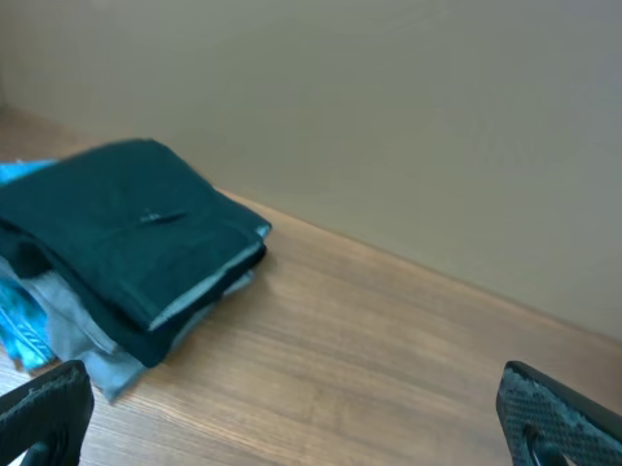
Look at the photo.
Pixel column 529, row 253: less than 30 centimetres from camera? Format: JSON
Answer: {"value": false}
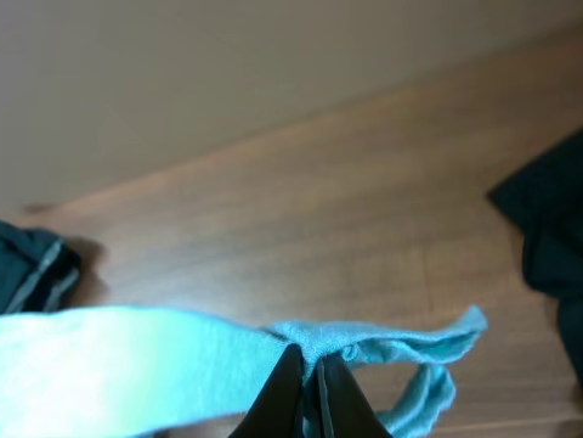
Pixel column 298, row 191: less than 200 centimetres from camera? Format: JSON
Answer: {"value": true}
